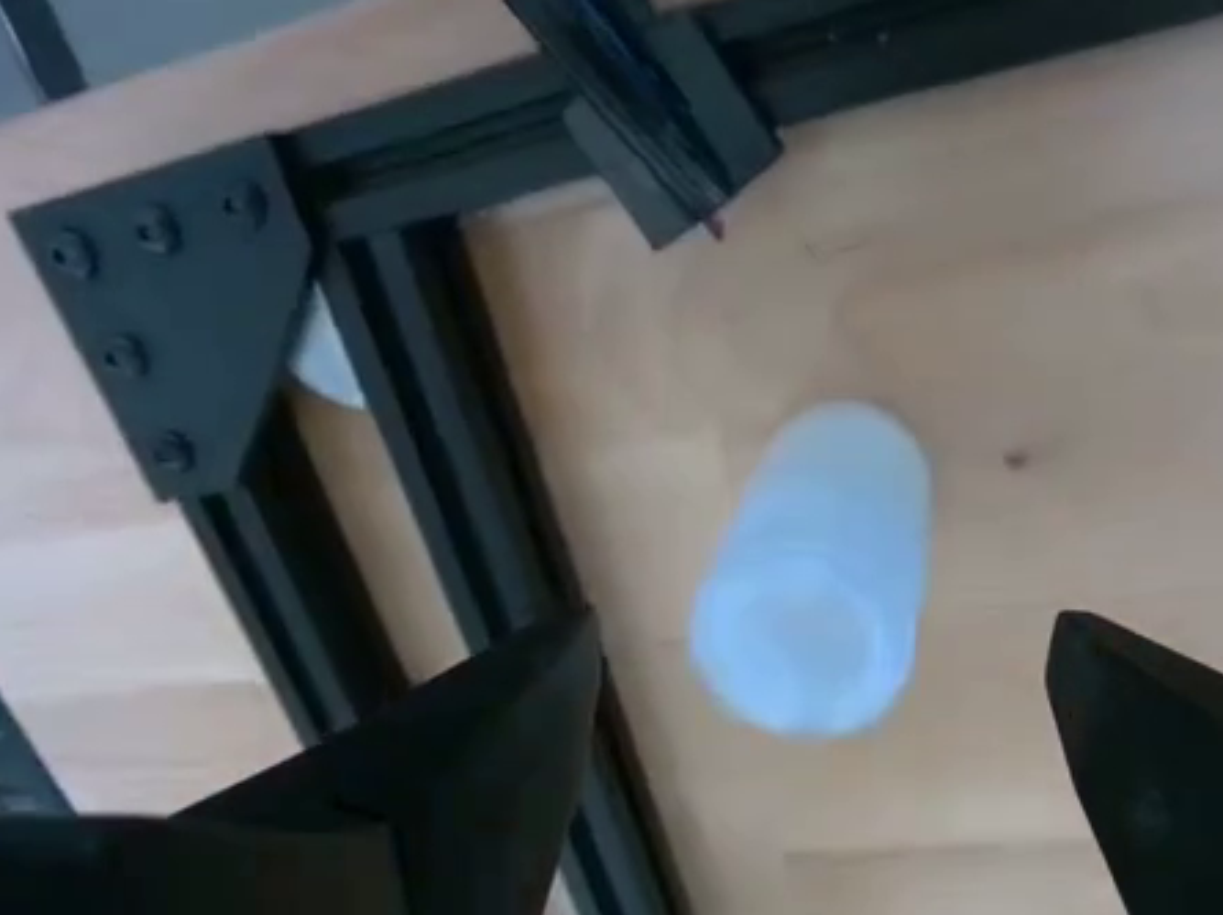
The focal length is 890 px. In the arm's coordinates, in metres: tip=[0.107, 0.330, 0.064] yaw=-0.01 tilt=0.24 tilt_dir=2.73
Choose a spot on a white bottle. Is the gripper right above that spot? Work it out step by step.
White bottle: pixel (812, 570)
Spot straight below the gripper: (839, 623)
Error right in the picture: about -0.004 m
Error up in the picture: about 0.008 m
Picture right, in the arm's axes = (cos(yaw), sin(yaw)) = (cos(-0.01), sin(-0.01)) = (1.000, -0.010)
Picture up, in the arm's axes = (-sin(yaw), cos(yaw)) = (0.010, 1.000)
Move = error right * picture right + error up * picture up = -0.004 * (1.000, -0.010) + 0.008 * (0.010, 1.000) = (-0.004, 0.008) m
Target = tip + move = (0.107, 0.330) + (-0.004, 0.008) = (0.103, 0.338) m
Distance to move = sqrt((-0.004)^2 + 0.008^2) = 0.009 m
Lined up (within 0.02 m)? 0.009 < 0.02, so yes
